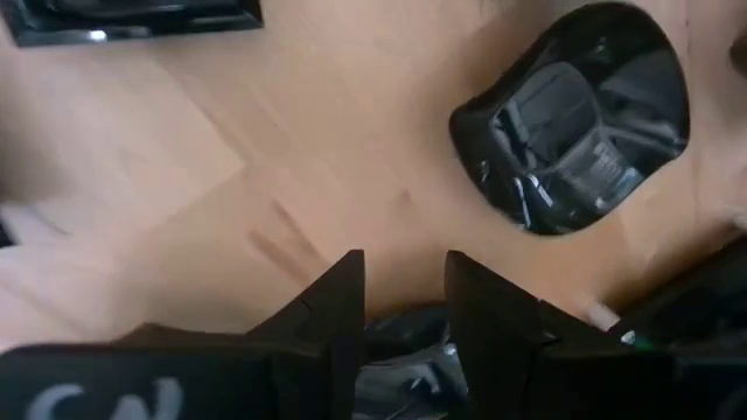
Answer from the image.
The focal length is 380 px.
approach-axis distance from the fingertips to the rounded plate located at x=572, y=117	1.6 inches.
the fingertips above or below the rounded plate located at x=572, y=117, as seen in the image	Below.
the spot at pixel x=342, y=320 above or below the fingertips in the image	Below.
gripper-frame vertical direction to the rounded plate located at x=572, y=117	Up.
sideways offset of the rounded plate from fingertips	2.3 inches to the right.
